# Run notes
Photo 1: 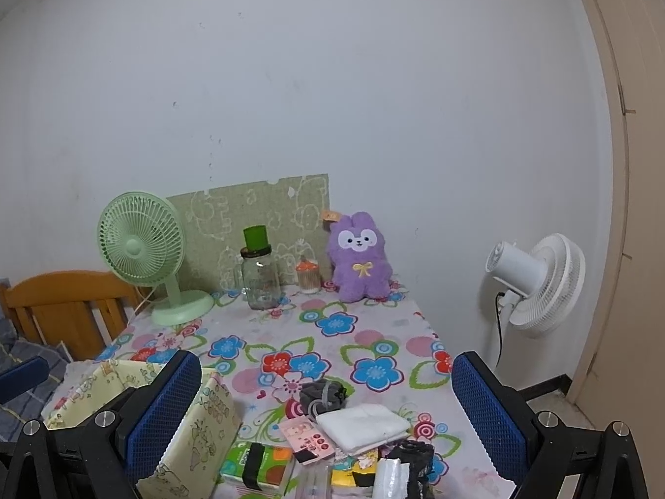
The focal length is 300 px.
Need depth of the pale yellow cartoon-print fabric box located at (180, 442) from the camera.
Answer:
22.4 centimetres
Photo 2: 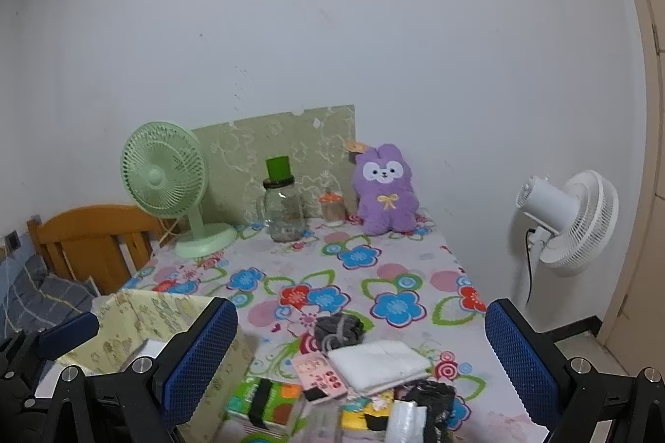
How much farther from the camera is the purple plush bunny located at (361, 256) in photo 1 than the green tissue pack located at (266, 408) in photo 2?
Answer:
44.0 centimetres
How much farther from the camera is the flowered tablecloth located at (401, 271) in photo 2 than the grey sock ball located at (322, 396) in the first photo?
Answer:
14.7 centimetres
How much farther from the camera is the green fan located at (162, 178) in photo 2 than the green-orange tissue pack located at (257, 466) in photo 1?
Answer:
24.2 centimetres
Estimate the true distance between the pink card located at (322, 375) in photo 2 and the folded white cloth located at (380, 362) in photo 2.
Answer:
7.0 centimetres
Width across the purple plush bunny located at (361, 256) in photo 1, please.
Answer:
13.1 centimetres
